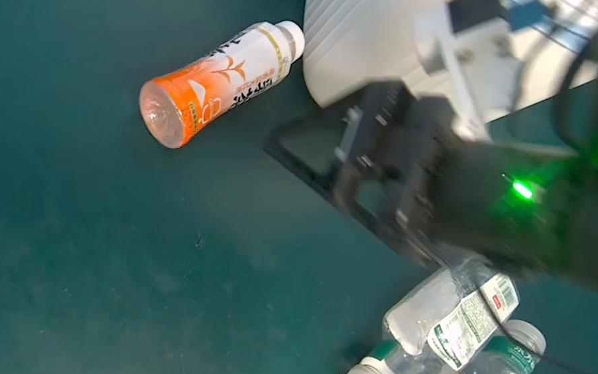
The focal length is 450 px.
Estimate depth: the spot at (488,321).
[a] 19.4 in [b] 9.7 in

a

Tell me if the spot at (358,277) is beyond 41 in from the camera.
[a] Yes [b] No

b

camera to the spot at (237,201) distance pls
[a] 16.8 in [b] 26.8 in

a

Camera-wise, the spot at (241,322) or the spot at (433,132), which is closer?
[a] the spot at (433,132) [b] the spot at (241,322)

a

